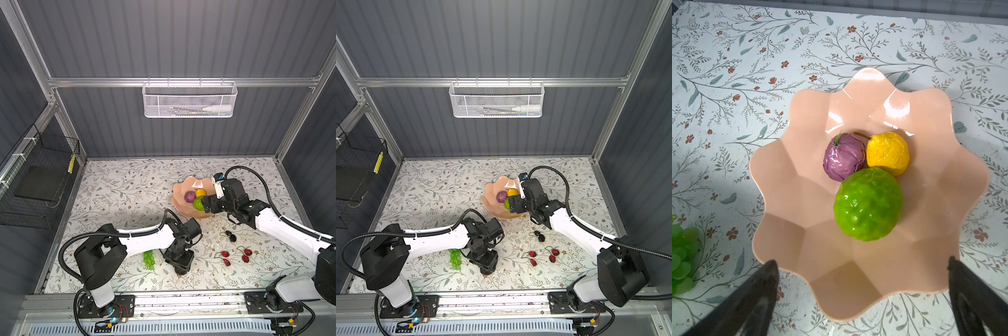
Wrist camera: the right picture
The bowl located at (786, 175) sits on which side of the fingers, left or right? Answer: From what I can see, left.
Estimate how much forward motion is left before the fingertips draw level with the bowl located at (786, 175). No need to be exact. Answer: 15 centimetres in the pointing direction.
